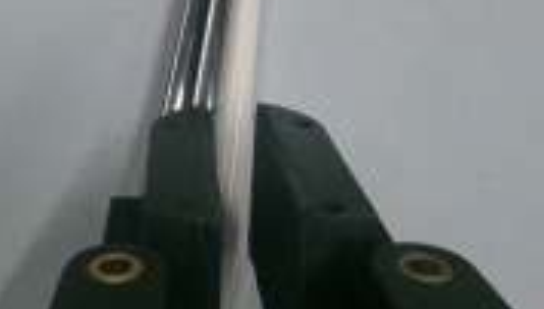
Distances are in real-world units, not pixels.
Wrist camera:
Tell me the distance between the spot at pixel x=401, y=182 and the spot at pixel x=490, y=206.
That's roughly 18 mm.
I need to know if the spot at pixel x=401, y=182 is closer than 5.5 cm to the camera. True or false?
false
